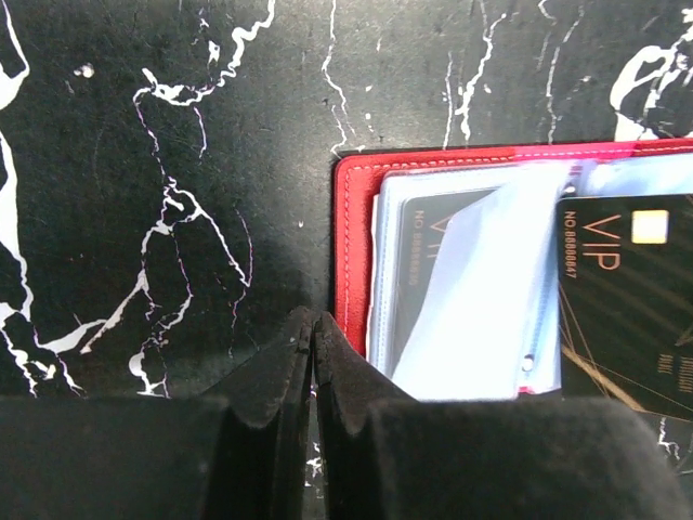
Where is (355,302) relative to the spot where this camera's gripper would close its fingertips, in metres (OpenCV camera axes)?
(0.014, -0.004, 0.014)

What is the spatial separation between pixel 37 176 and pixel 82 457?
0.12 m

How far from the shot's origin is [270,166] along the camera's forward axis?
0.14m

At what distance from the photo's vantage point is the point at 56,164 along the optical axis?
0.397ft

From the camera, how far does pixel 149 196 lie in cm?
13.1

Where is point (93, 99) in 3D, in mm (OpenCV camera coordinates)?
(-65, -42, 117)

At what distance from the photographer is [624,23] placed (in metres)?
0.14

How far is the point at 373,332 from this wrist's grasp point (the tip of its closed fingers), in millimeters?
29

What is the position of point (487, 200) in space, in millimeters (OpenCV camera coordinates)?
(46, -19, 157)

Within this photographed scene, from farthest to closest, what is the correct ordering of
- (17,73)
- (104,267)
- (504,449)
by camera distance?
(104,267)
(17,73)
(504,449)

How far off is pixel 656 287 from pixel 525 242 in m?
0.04

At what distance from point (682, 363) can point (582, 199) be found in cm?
6.4

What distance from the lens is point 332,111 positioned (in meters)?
0.13

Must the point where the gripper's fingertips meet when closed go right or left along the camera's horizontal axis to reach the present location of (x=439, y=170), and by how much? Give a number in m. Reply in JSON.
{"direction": "right", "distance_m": 0.040}

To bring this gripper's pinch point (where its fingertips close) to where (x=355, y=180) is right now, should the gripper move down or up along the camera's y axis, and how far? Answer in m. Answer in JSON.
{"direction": "up", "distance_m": 0.043}

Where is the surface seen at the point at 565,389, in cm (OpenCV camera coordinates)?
(8.5, 5.0, 18.6)

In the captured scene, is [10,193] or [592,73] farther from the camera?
[592,73]

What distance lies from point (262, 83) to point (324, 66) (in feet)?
0.06

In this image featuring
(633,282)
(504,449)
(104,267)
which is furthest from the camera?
(633,282)

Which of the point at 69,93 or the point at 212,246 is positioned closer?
the point at 69,93

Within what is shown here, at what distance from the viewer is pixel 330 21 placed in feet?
0.40

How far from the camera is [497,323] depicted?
177mm

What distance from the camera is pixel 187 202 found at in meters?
0.13

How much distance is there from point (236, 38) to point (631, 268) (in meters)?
0.14

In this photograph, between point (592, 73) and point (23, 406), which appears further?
point (592, 73)

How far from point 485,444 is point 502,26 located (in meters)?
0.13

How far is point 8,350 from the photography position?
140 millimetres
